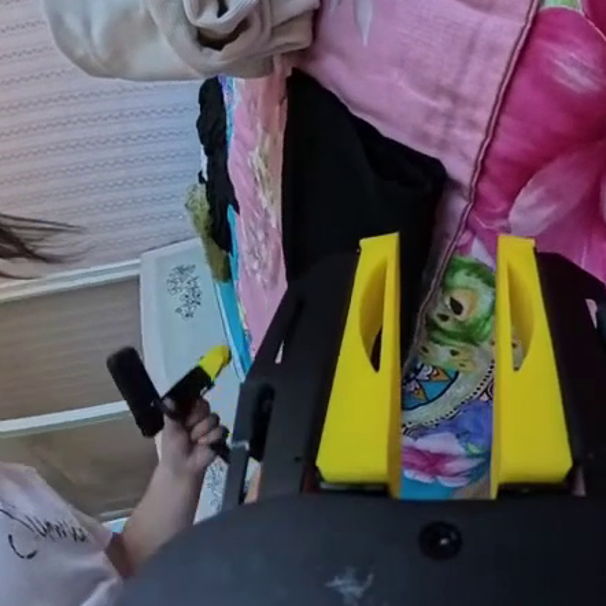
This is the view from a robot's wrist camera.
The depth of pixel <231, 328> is 232.8 centimetres.
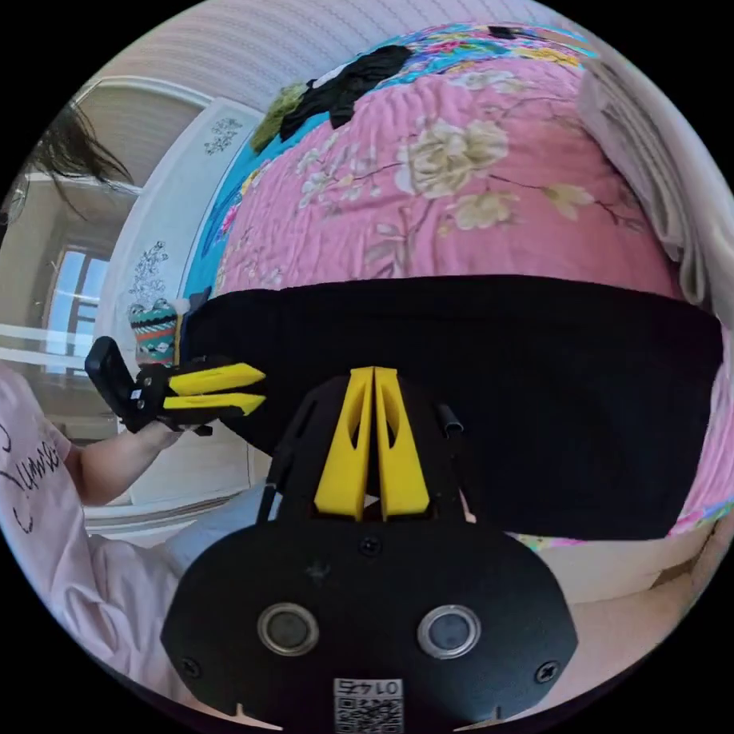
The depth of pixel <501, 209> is 20.0 centimetres.
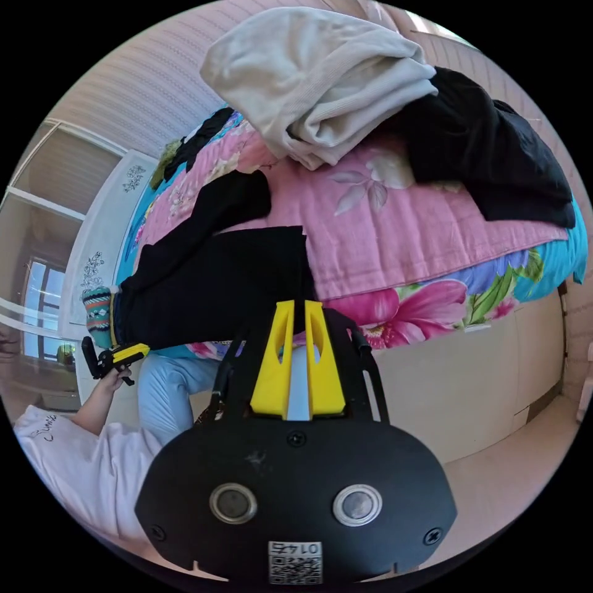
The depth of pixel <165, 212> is 67.1 centimetres.
